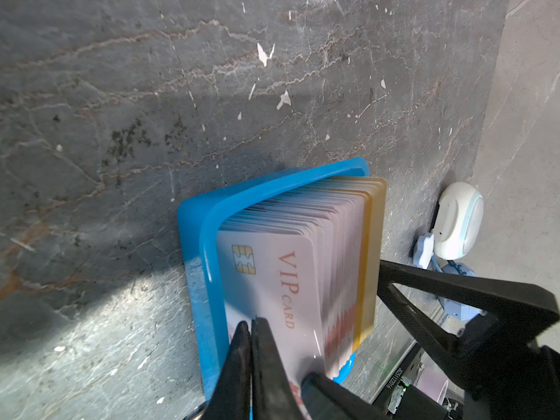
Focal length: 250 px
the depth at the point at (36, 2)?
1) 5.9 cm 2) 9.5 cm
1
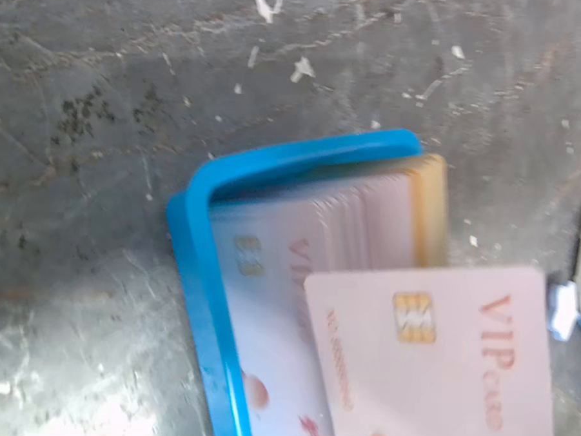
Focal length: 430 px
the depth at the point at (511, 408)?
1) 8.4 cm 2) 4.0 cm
1
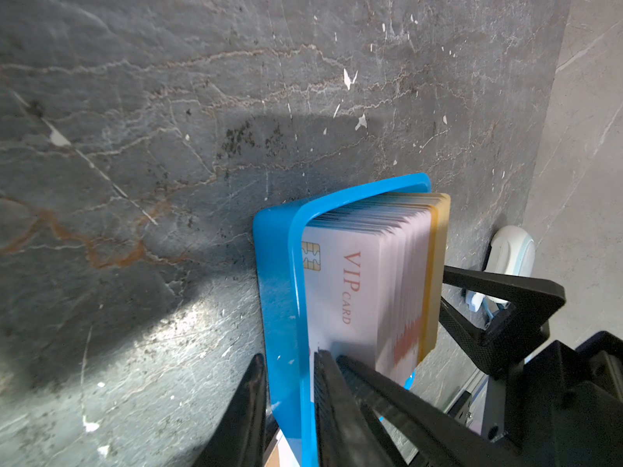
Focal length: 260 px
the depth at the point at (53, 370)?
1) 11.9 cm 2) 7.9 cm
2
